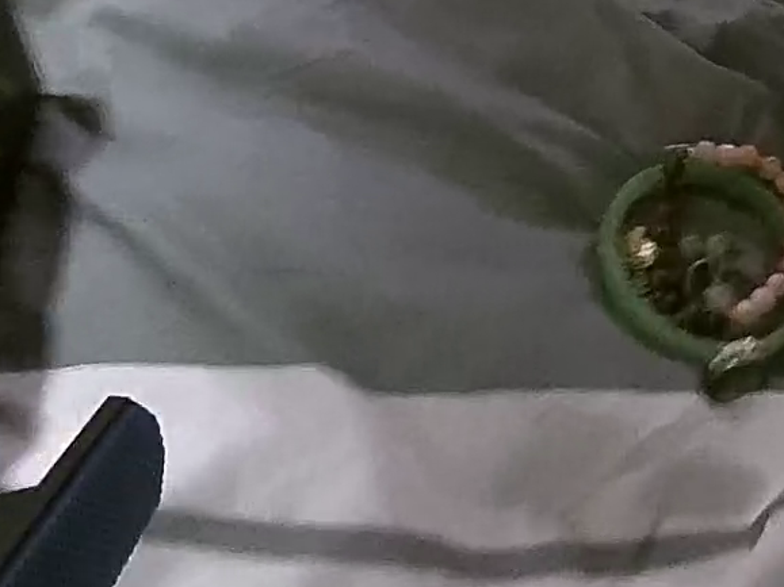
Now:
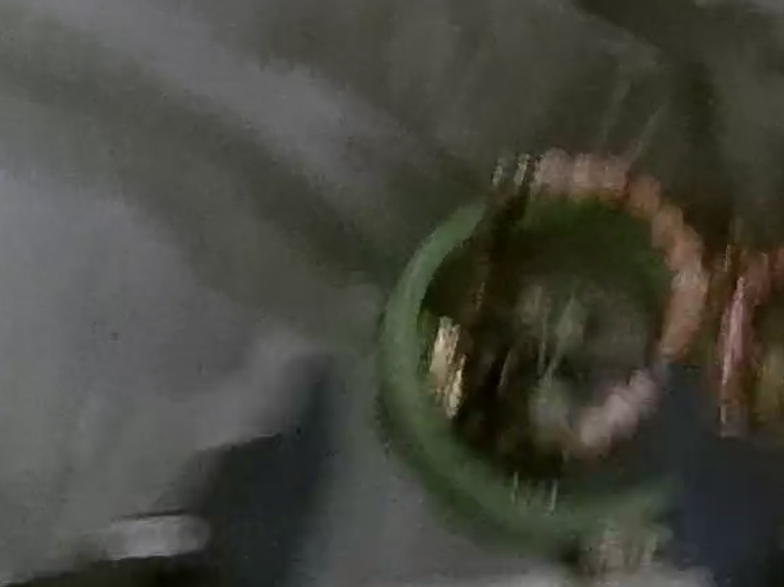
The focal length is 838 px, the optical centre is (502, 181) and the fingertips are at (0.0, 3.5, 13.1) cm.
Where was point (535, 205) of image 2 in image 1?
[690, 175]
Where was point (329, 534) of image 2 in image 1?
[564, 363]
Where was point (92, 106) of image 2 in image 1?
[398, 118]
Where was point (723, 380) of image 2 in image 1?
out of view
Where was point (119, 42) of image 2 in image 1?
[413, 81]
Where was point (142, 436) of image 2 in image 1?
[444, 308]
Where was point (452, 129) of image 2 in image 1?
[632, 135]
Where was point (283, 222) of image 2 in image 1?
[527, 185]
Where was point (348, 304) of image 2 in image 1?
[572, 233]
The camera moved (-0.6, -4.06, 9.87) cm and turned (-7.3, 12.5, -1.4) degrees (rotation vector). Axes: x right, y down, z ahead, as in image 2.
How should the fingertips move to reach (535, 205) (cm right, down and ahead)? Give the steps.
In image 1: (690, 175)
Lens distortion: small
Corrected for the turn = (690, 175) rotated by (7.3, -12.5, 1.4) degrees = (506, 71)
Shift in y = 71 - 205 = -134 px
Pixels from centre = 71 - 181 = -110 px
Depth = (focal length * move down - pixels from centre * move ahead) / shift = (838 * (-4.06) - (-110) * 9.87) / (-134) = (-3402.28 - (-1085.7)) / (-134) = -2316.58 / (-134) = 17.3 cm
Right of the camera = (x - centre x) * depth / focal length = (535 - 502) * 17.3 / 838 = 0.7 cm
Down from the camera = (y - centre y) * depth / focal length = (205 - 181) * 17.3 / 838 = 0.5 cm
From the fingertips = (right, down, depth) - fingertips = (0.7, 0.5, 17.3) - (0.0, 3.5, 13.1) = (0.7, -3.0, 4.2) cm
Would closing now pinch that exact spot? no
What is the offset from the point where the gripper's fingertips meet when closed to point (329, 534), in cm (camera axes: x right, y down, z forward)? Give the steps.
In image 1: (564, 363)
Lens distortion: too large to triangulate
Depth: about 13.5 cm
Right of the camera: about -3.0 cm
Down from the camera: about 6.2 cm
From the fingertips = (right, down, depth) - fingertips = (-3.0, 6.2, 13.5) - (0.0, 3.5, 13.1) = (-3.0, 2.7, 0.4) cm
Would closing now pinch that exact spot? no
